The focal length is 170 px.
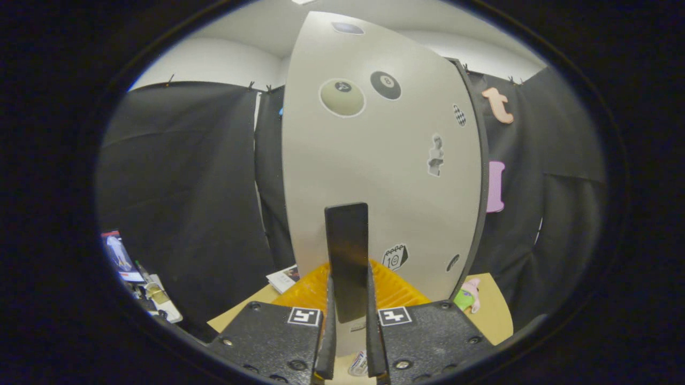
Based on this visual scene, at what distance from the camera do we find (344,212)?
0.11 m

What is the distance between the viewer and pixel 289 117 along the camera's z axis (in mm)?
104

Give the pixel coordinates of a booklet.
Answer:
(283, 278)

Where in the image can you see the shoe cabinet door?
(374, 160)

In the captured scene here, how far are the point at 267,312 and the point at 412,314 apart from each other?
66mm

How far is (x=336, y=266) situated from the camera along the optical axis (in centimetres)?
10.8

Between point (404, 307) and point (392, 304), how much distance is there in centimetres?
1.3

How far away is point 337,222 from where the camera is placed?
10.7cm

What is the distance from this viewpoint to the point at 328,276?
107 mm

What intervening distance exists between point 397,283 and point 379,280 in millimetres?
13

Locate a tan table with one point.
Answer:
(495, 315)

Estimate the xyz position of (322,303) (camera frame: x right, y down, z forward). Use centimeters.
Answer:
(-1.3, 6.8, 7.5)

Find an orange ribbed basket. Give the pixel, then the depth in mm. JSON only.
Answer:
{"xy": [398, 291], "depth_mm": 83}

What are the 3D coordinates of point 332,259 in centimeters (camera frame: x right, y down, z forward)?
(-1.0, 4.9, 10.7)

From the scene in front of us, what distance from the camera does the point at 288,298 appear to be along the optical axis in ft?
0.26

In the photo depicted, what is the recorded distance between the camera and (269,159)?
0.85 m

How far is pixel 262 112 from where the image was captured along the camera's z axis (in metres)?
0.83
